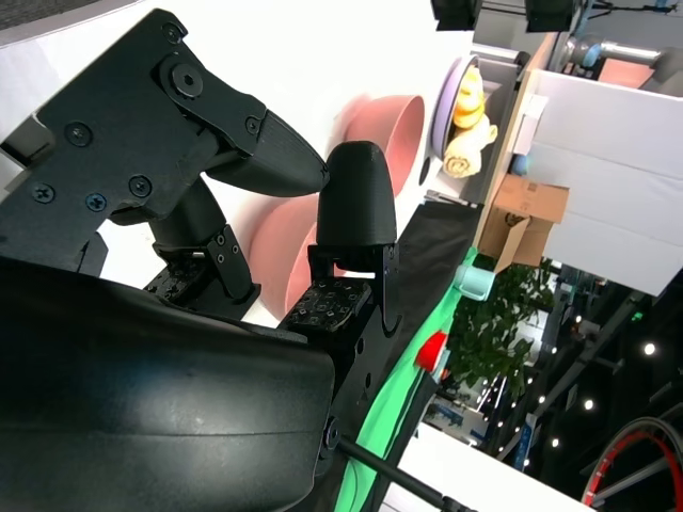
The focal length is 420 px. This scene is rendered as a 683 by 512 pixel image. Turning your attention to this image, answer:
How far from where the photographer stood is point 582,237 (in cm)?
238.5

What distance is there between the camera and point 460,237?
3.600 feet

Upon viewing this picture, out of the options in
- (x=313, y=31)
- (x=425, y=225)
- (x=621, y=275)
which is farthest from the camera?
(x=621, y=275)

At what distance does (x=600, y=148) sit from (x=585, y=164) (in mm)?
101

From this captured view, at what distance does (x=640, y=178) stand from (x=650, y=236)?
33.5 cm

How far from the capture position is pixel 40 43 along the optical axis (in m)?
0.17

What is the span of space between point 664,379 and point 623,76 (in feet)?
9.45

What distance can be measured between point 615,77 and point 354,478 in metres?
2.85

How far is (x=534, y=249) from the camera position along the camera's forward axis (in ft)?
7.02

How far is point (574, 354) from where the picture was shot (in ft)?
14.82

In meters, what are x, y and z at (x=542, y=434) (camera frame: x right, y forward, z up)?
(2.210, 4.648, -1.959)

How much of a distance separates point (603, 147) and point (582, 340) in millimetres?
2976

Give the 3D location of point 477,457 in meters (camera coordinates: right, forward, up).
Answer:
(0.633, 1.986, -0.942)

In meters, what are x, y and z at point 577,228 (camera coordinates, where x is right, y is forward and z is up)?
(1.323, 2.369, 0.171)

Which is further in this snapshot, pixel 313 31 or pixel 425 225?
pixel 425 225

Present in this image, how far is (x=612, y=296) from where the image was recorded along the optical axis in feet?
13.71

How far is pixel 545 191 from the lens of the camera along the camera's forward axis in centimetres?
207.0

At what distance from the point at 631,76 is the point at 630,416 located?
3216 millimetres

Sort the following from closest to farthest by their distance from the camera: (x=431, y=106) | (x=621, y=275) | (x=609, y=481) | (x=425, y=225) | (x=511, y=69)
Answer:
(x=431, y=106) → (x=425, y=225) → (x=511, y=69) → (x=621, y=275) → (x=609, y=481)

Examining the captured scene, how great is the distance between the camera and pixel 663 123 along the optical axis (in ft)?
6.50

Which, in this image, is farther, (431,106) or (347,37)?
(431,106)

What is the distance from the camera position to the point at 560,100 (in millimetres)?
2107

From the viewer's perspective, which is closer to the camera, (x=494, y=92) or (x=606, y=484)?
(x=494, y=92)
